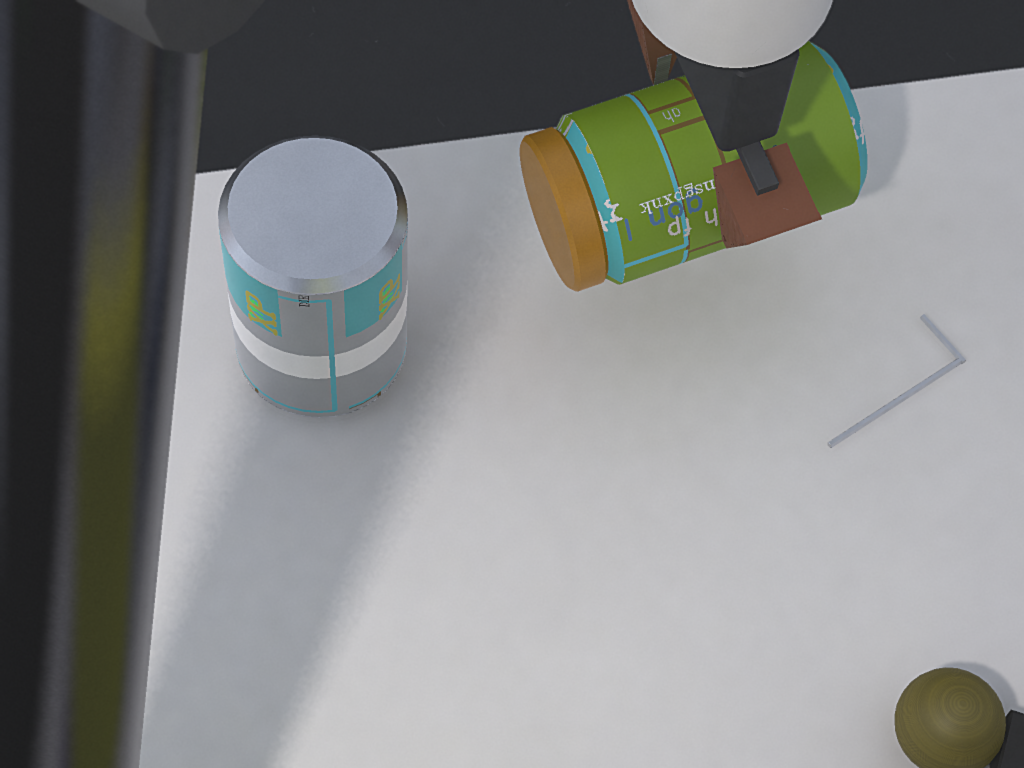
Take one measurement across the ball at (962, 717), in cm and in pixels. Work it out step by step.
Actual span: about 4.2 cm
Edges: (894, 717), (1004, 717)
Span in pixels = 1004 - 894 = 110 px
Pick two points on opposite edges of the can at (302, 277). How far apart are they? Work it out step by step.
Actual span: about 7.1 cm
Edges: (226, 277), (406, 277)
Span in pixels = 406 - 226 = 180 px
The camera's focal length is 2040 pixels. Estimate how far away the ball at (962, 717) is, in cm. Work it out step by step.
Distance = focal length * actual span / span in pixels = 2040 * 4.2 / 110 = 77.9 cm
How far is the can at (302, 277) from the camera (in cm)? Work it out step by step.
Distance = focal length * actual span / span in pixels = 2040 * 7.1 / 180 = 80.5 cm
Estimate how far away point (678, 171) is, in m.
0.821
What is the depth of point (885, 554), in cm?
85.9
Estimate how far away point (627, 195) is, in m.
0.819
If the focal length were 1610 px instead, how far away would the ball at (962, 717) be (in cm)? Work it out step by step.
Distance = focal length * actual span / span in pixels = 1610 * 4.2 / 110 = 61.5 cm
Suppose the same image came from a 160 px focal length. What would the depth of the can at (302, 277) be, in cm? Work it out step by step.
Distance = focal length * actual span / span in pixels = 160 * 7.1 / 180 = 6.3 cm
